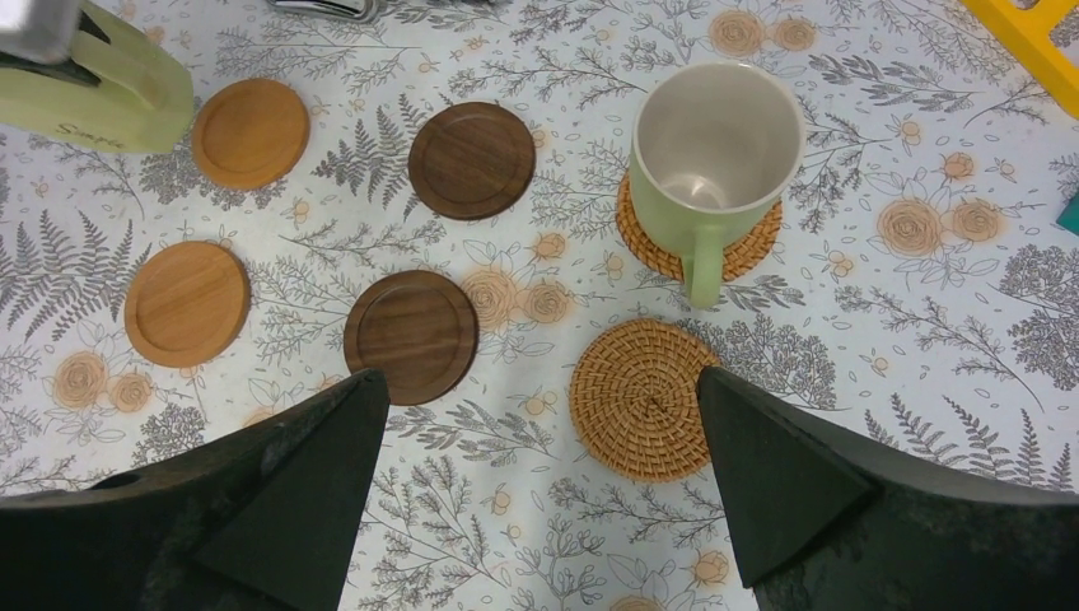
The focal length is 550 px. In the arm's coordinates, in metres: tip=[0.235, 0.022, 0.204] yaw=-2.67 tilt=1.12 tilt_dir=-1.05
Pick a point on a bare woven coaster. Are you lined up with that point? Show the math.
Bare woven coaster: pixel (635, 413)
Spot straight below the gripper: (576, 418)
Error right in the image ≈ 0.035 m
Error up in the image ≈ 0.002 m
Image right, in the arm's axes = (cos(yaw), sin(yaw)) = (cos(-2.67), sin(-2.67)) = (-0.891, -0.454)
Image up, in the arm's axes = (-sin(yaw), cos(yaw)) = (0.454, -0.891)
Move = error right * image right + error up * image up = 0.035 * (-0.891, -0.454) + 0.002 * (0.454, -0.891) = (-0.030, -0.018) m
New position = tip + move = (0.235, 0.022) + (-0.030, -0.018) = (0.205, 0.004) m
Length of the move = sqrt((-0.030)^2 + (-0.018)^2) = 0.035 m
Lined up (within 0.02 m)? 0.035 >= 0.02, so no
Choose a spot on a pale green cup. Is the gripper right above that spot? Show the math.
Pale green cup: pixel (720, 124)
Spot straight below the gripper: (576, 418)
Error right in the image ≈ 0.085 m
Error up in the image ≈ 0.155 m
Image right, in the arm's axes = (cos(yaw), sin(yaw)) = (cos(-2.67), sin(-2.67)) = (-0.891, -0.454)
Image up, in the arm's axes = (-sin(yaw), cos(yaw)) = (0.454, -0.891)
Move = error right * image right + error up * image up = 0.085 * (-0.891, -0.454) + 0.155 * (0.454, -0.891) = (-0.005, -0.177) m
New position = tip + move = (0.235, 0.022) + (-0.005, -0.177) = (0.230, -0.155) m
Length of the move = sqrt((-0.005)^2 + (-0.177)^2) = 0.177 m
Lined up (within 0.02 m)? 0.177 >= 0.02, so no
